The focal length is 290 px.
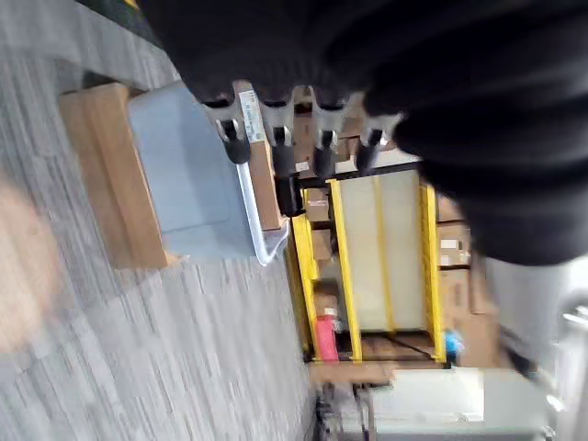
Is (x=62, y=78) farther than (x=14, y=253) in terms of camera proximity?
Yes

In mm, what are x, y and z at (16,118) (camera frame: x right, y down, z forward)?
(-625, -262, 616)

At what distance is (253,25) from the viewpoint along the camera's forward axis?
2.50 inches

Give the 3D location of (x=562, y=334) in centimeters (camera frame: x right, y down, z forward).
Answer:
(14.9, 5.6, 16.1)

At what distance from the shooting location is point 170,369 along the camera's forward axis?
0.959m

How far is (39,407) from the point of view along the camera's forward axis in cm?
58.6

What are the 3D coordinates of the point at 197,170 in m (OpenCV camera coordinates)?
(-0.272, -0.177, 0.755)

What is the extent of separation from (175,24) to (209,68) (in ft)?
0.043

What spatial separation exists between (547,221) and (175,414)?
1163 mm

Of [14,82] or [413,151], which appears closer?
[413,151]

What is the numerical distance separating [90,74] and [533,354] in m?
1.122

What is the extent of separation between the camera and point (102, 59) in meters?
0.862

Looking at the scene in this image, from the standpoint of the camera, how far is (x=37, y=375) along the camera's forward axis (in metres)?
0.592

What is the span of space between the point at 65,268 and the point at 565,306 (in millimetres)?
885

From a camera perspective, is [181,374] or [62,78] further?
[181,374]

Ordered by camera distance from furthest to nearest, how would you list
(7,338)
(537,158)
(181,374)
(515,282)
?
(181,374)
(7,338)
(515,282)
(537,158)

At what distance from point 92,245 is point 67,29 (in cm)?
59.0

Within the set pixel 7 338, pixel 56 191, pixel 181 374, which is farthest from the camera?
pixel 181 374

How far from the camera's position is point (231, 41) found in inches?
2.72

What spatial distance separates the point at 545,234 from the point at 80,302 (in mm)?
891

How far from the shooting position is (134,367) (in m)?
0.828

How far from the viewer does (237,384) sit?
135.3 centimetres

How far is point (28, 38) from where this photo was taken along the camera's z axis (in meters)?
0.652
